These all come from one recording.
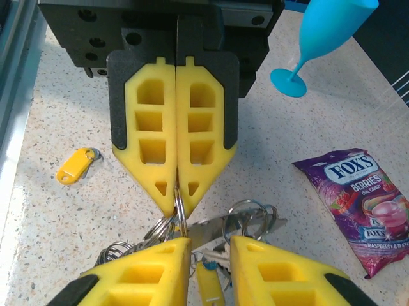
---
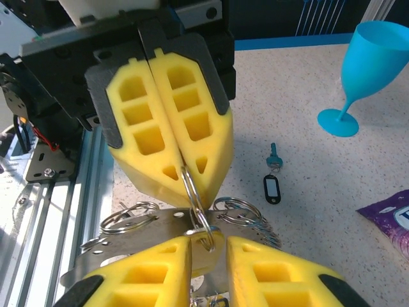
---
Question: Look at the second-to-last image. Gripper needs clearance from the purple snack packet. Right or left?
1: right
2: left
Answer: 2

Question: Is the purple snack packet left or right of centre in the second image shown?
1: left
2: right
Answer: 2

